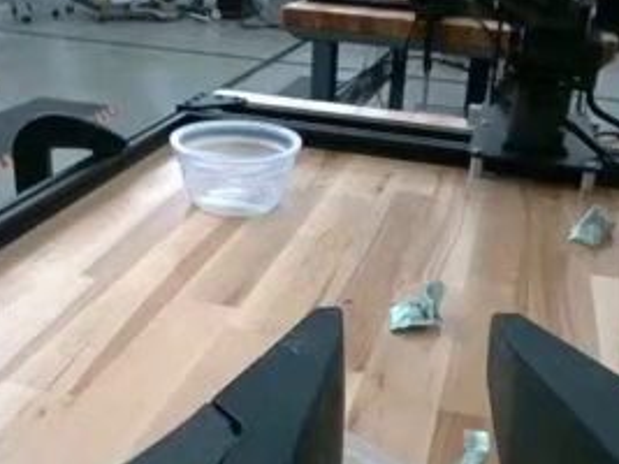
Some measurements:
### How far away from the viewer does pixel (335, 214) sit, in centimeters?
roughly 60.7 centimeters

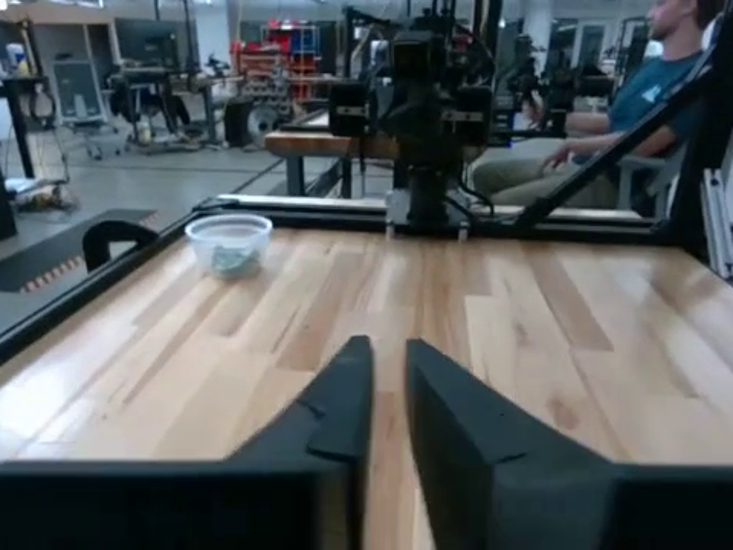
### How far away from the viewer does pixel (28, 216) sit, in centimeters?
roughly 360.9 centimeters

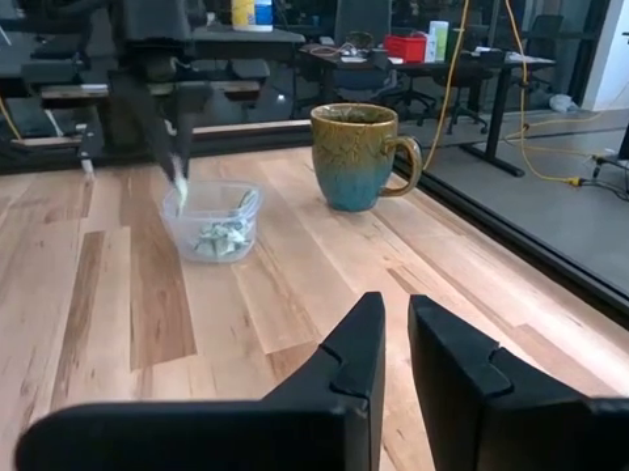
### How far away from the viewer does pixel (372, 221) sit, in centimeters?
roughly 50.3 centimeters

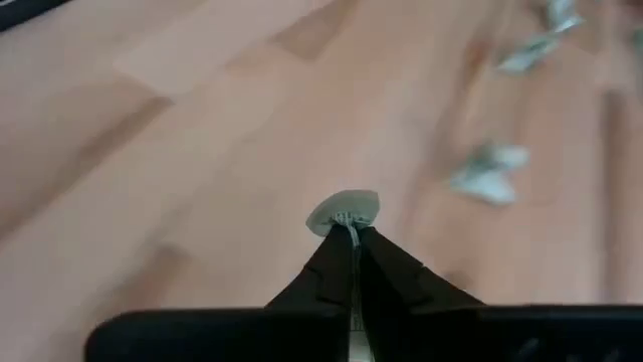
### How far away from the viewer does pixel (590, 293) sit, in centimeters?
roughly 16.2 centimeters

